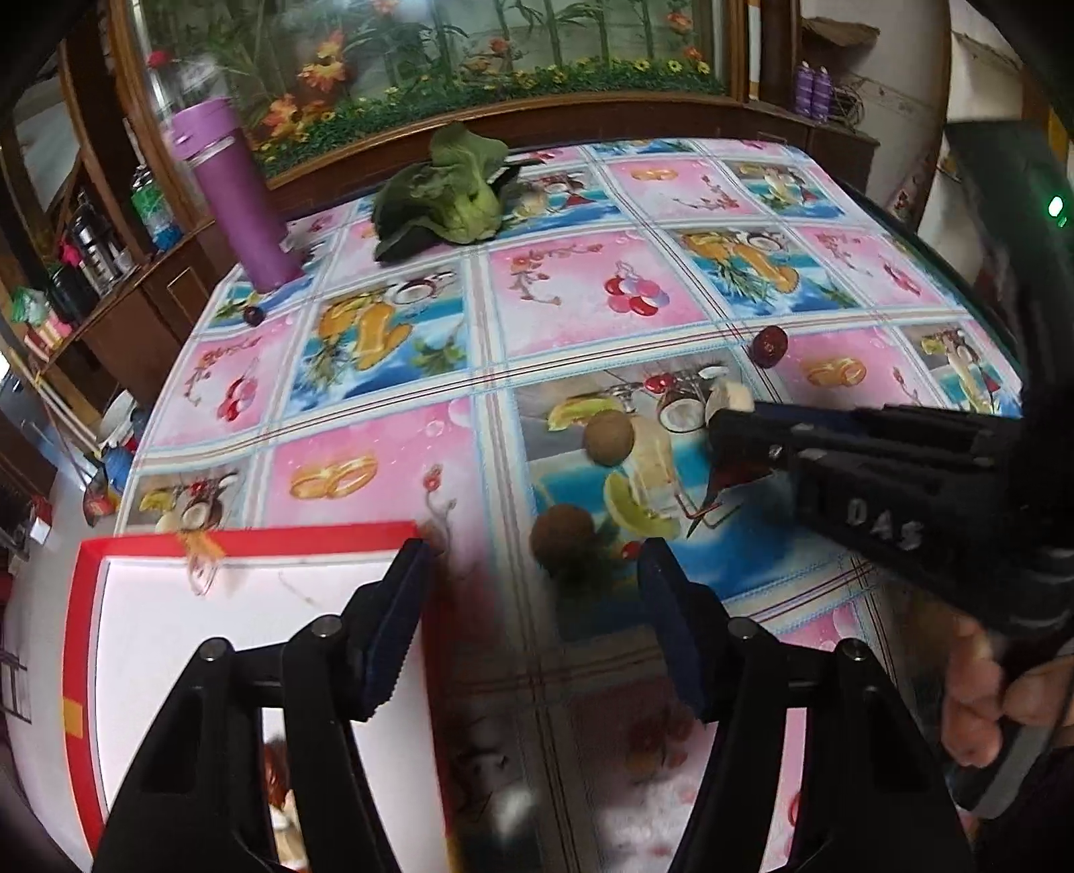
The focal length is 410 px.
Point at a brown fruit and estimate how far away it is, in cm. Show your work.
Position in the image: (609, 432)
Edges: (608, 410), (608, 467)
Size in pixels = 467 - 410 = 57 px
True size ≈ 2.4 cm
Distance from the camera = focal length × true size / size in pixels = 410 × 2.4 / 57 = 17.3 cm
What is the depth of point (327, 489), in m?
0.192
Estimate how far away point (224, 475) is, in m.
0.207
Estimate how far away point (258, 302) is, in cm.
33.1
